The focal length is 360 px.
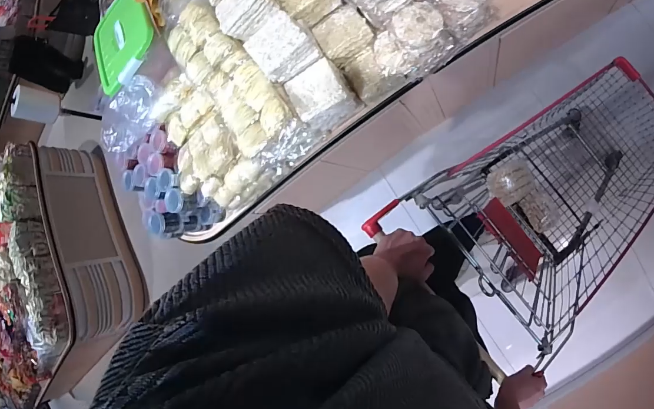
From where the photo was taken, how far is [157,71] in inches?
35.64

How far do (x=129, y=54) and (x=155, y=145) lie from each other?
26.5 centimetres

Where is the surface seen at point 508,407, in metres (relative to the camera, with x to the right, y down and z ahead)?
(0.319, 0.397, 0.545)

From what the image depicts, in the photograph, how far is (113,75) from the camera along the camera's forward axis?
0.846 m

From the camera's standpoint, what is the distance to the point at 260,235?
0.980ft

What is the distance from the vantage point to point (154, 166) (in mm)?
951

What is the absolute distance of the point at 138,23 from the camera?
2.603 feet

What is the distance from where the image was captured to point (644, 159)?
2.675ft

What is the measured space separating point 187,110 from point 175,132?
6.9cm

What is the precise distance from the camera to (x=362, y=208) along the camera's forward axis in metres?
1.566

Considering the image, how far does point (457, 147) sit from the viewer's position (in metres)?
1.650

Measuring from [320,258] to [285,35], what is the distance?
56.2 cm

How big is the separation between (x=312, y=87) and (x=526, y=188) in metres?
0.676

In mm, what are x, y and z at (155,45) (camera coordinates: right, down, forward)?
(-506, -419, 860)

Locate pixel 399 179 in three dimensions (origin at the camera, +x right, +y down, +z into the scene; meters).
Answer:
(0.328, -0.115, 1.611)

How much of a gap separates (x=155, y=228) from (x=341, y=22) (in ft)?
2.509

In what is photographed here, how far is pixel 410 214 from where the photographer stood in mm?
1547
